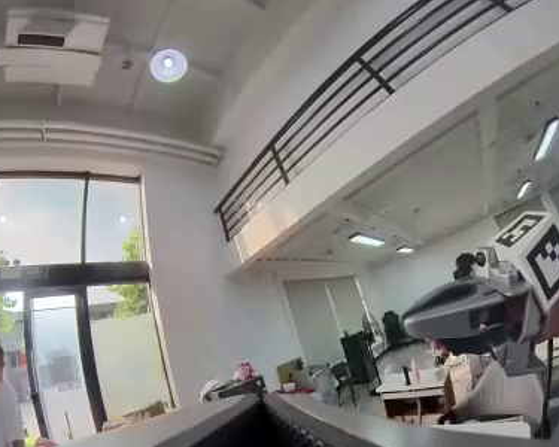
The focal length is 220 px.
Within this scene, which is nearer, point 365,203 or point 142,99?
point 365,203

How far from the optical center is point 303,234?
3.54m

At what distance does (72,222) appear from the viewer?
2.56 m

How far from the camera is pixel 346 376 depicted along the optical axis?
3.48 meters

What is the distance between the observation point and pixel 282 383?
3.07 metres

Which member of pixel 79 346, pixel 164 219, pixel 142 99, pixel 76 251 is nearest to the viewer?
pixel 79 346

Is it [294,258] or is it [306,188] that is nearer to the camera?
[306,188]

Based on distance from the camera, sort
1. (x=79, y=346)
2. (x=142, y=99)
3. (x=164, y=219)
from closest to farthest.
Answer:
(x=79, y=346) → (x=164, y=219) → (x=142, y=99)

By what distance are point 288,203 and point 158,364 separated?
8.703 feet

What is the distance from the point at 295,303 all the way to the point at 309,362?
3.974 ft

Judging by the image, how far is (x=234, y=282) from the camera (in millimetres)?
3550

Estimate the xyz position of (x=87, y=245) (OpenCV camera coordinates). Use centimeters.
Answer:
(-268.0, 15.1, 254.7)

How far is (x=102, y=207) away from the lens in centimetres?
300.0

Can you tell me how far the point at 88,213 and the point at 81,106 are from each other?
219.8 cm

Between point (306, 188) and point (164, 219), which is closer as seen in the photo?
point (306, 188)

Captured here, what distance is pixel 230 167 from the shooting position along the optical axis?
413.7 centimetres

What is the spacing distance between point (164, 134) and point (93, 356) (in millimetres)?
3994

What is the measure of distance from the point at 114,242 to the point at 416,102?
154.14 inches

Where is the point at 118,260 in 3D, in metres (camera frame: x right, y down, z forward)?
(-2.297, 0.415, 2.746)

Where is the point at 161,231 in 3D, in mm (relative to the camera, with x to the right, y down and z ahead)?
(-1771, 62, 3177)

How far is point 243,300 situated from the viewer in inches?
136.81

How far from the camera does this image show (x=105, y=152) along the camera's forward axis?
3.21 meters

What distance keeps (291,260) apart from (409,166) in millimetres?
2876
